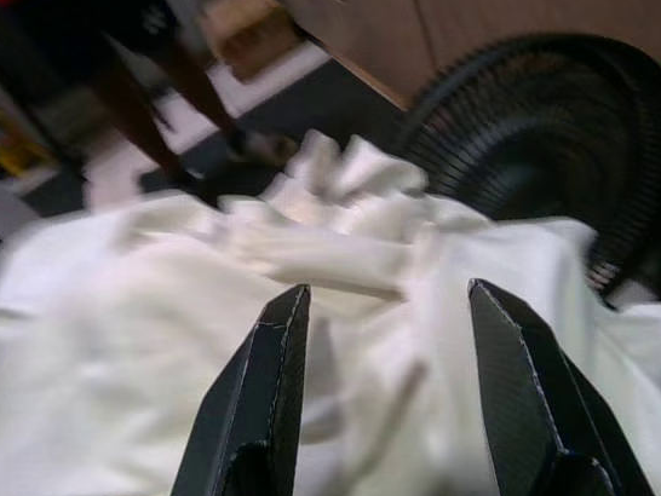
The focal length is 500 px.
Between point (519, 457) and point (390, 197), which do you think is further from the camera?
point (390, 197)

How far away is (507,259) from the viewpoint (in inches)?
5.81

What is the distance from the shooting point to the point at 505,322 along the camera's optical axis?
0.305 feet

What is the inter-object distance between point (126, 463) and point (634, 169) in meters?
0.57

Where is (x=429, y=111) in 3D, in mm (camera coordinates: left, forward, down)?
(-86, 432, -118)

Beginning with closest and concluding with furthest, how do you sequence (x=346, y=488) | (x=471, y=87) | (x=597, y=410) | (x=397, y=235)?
(x=597, y=410) → (x=346, y=488) → (x=397, y=235) → (x=471, y=87)

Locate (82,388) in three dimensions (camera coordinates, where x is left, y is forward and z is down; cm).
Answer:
(6.4, 13.0, 3.7)

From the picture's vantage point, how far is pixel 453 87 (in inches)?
16.81

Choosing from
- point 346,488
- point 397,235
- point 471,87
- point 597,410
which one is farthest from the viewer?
point 471,87

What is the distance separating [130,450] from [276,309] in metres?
0.05

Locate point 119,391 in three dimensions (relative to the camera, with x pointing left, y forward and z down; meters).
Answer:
(0.054, 0.128, 0.037)

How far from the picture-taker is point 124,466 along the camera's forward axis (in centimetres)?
11.9

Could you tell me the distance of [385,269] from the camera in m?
0.15

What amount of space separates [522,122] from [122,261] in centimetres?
41.6

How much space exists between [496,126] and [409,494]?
418 mm

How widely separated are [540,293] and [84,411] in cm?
12.4

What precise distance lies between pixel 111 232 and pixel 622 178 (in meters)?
0.53

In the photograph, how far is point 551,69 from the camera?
17.58 inches

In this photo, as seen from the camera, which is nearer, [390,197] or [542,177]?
[390,197]

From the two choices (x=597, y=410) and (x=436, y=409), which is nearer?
(x=597, y=410)

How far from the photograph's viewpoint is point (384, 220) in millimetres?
160

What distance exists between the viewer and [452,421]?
0.11m

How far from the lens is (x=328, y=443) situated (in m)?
0.12
